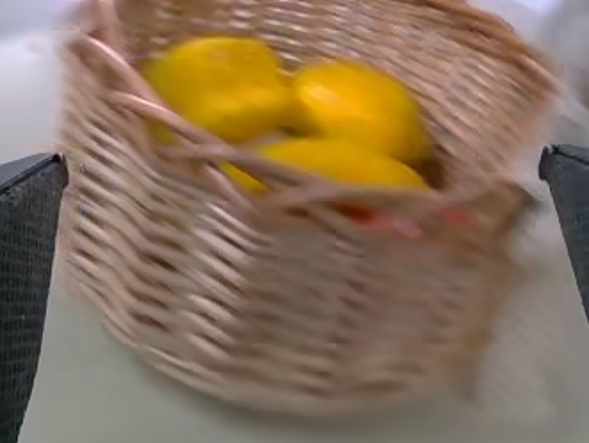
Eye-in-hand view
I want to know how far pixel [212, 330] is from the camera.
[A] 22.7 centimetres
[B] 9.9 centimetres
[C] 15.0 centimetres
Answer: [A]
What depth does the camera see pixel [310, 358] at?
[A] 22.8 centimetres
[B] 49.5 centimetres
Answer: [A]
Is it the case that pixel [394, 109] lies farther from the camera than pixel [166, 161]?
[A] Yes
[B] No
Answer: [A]
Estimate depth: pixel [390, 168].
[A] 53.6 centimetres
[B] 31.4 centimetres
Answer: [B]
